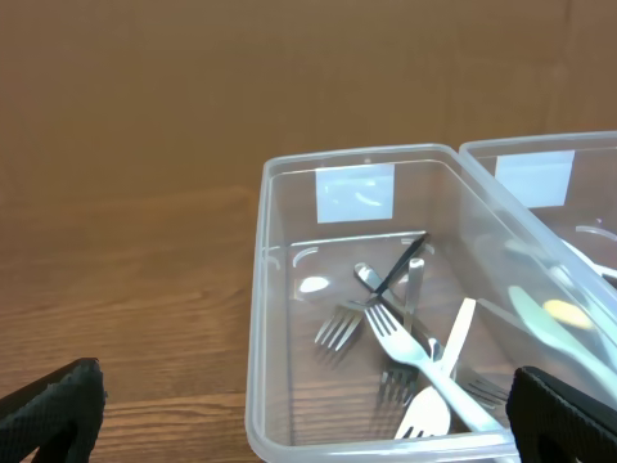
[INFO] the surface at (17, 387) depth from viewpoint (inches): 12.3
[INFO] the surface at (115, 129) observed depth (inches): 22.4
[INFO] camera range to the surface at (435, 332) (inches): 13.2
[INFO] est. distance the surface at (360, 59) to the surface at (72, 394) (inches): 21.2
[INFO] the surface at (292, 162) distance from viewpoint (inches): 16.2
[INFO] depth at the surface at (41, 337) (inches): 14.2
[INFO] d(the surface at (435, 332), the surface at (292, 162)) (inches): 8.0
